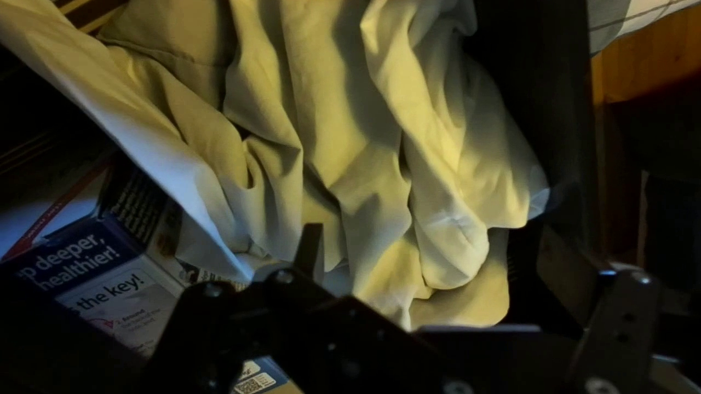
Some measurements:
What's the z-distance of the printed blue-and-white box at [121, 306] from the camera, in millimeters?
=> 222 millimeters
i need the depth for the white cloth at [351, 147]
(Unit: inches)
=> 8 inches
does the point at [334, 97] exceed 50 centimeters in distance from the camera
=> No
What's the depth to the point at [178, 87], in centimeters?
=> 23 centimeters
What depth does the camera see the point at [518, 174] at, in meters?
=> 0.22 meters
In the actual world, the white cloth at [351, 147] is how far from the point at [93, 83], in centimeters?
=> 12 centimeters
